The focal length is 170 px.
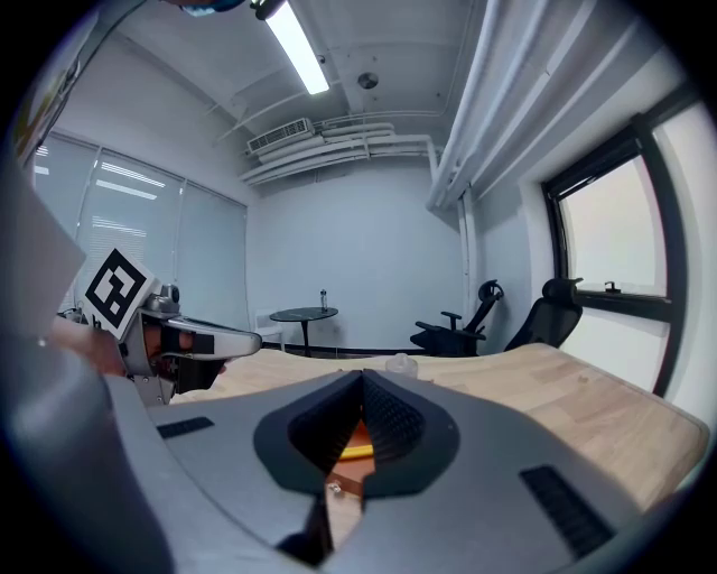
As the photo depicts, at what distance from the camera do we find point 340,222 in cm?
218.9

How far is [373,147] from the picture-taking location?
5.869ft

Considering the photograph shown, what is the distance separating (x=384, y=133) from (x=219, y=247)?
254.0 cm

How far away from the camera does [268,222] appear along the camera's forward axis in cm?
236.1

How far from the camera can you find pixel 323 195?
2227 mm

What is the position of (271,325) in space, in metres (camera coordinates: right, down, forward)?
(-1.332, 0.585, 2.324)

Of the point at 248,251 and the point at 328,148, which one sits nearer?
the point at 328,148

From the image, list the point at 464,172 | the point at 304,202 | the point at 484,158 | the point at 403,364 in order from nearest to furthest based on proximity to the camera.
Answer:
the point at 403,364, the point at 484,158, the point at 464,172, the point at 304,202

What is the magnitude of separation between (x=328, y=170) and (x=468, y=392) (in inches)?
111.71

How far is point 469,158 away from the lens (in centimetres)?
100.3

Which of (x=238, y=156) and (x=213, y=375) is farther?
(x=238, y=156)

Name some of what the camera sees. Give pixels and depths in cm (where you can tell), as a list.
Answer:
- screwdriver (356, 452)
- jar (402, 364): 31.4 cm

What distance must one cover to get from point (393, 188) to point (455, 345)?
199.9 centimetres

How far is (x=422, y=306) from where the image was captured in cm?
204.8

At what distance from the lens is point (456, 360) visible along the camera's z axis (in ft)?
1.853

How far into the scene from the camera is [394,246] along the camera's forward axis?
2.083m

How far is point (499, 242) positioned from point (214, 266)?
3.207 metres

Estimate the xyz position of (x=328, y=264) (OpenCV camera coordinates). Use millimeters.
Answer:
(-431, -300, 2229)
